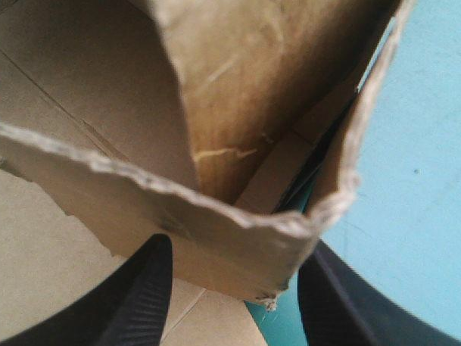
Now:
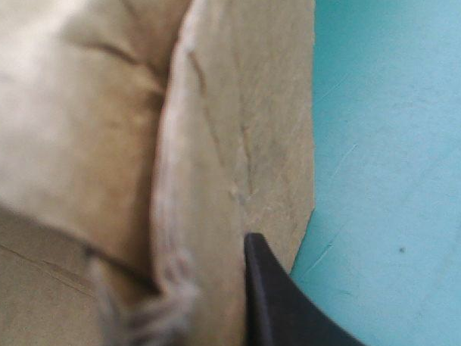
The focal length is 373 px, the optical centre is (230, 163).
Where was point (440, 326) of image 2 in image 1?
[432, 231]
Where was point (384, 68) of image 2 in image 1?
[434, 19]
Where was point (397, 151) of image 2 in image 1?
[429, 92]
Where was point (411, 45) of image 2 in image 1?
out of view
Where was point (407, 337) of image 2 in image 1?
[406, 235]
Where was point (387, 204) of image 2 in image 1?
[412, 133]
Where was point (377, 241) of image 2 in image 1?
[397, 160]
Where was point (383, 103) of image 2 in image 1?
[427, 49]
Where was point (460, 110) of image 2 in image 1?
out of view
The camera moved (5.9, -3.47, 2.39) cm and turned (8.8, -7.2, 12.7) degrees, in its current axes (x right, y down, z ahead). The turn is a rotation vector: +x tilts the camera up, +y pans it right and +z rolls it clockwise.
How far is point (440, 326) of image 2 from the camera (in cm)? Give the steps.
In image 1: (432, 231)
Lens distortion: small
With the camera's turn undone = (432, 231) rotated by (-8.8, 7.2, -12.7) degrees = (524, 242)
Parallax in x = 524 − 440 = 84 px
Pixels from centre = 524 − 230 = 294 px
Depth = (focal length × move right − pixels from centre × move ahead) / parallax = (373 × 5.9 − 294 × 2.39) / 84 = (2200.7 − 702.66) / 84 = 1498.04 / 84 = 17.8 cm
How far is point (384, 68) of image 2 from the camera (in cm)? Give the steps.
In image 1: (434, 19)
Lens distortion: small
With the camera's turn undone = (434, 19) rotated by (-8.8, 7.2, -12.7) degrees = (453, 27)
Parallax in x = 453 − 384 = 69 px
Pixels from centre = 453 − 230 = 223 px
Depth = (focal length × move right − pixels from centre × move ahead) / parallax = (373 × 5.9 − 223 × 2.39) / 69 = (2200.7 − 532.97) / 69 = 1667.73 / 69 = 24.2 cm
